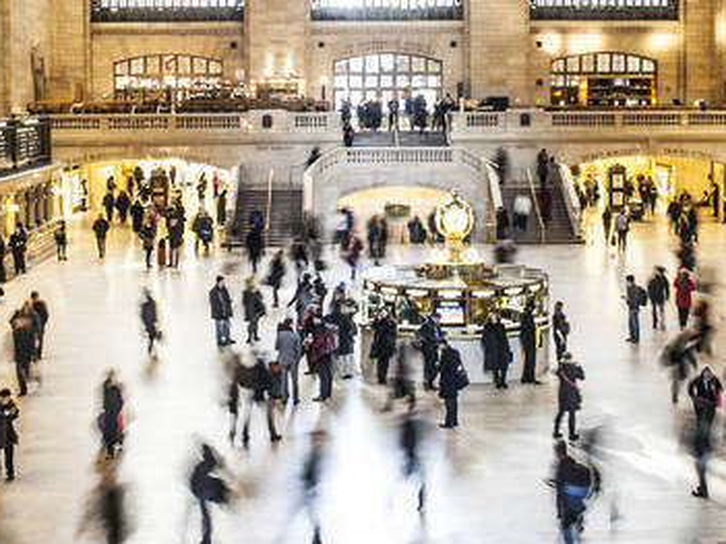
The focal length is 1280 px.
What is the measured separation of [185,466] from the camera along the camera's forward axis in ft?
44.4

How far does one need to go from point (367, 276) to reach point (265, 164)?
1828 centimetres

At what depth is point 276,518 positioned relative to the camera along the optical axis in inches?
471

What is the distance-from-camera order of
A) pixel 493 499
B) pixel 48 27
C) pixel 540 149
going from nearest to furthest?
pixel 493 499, pixel 540 149, pixel 48 27

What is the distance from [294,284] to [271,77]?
18964 mm

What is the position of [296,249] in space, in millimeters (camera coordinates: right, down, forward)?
(-1284, -446, 24872)

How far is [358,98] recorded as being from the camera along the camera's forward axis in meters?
44.1

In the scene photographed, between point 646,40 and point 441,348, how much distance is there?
3043 centimetres

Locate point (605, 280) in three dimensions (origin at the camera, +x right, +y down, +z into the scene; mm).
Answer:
(4857, 165, 25597)

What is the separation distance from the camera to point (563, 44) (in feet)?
143

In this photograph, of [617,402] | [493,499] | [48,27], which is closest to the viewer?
[493,499]

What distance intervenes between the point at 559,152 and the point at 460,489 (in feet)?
79.2

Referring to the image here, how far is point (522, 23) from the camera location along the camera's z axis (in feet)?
140

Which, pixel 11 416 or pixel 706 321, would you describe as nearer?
pixel 11 416

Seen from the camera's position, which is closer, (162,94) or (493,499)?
(493,499)

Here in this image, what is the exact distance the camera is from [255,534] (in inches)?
455

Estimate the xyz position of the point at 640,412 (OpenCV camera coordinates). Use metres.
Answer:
(3.37, 1.70, 15.58)

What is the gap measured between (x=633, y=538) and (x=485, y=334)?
507 cm

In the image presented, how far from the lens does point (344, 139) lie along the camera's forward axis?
34.9m

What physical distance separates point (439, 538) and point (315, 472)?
1300 mm

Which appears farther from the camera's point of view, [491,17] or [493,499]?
[491,17]

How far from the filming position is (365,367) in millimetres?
17529

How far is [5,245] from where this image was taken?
2738 cm
